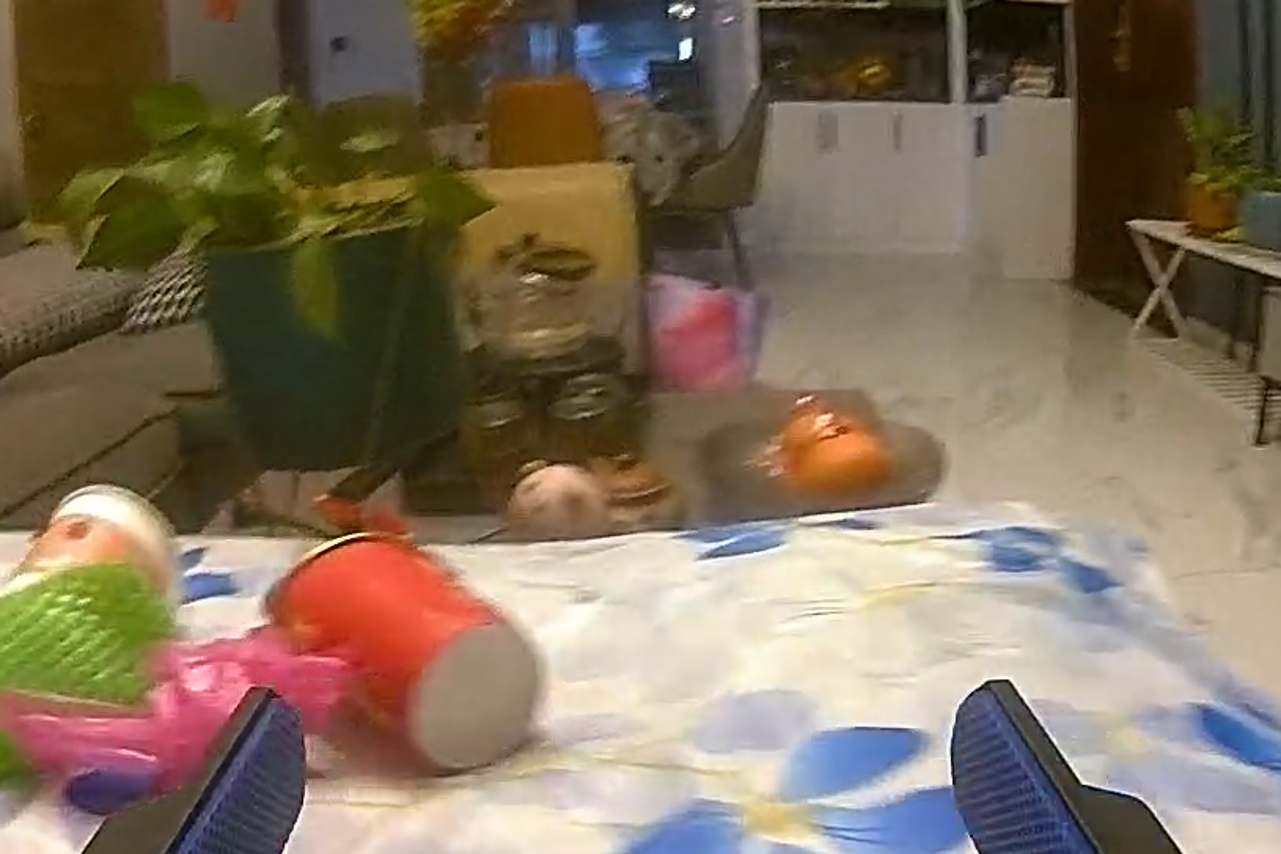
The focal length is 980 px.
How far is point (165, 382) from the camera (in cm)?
157.4
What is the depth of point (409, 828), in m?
0.273
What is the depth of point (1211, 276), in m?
2.719
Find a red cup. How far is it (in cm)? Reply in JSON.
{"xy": [440, 664], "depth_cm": 29.1}
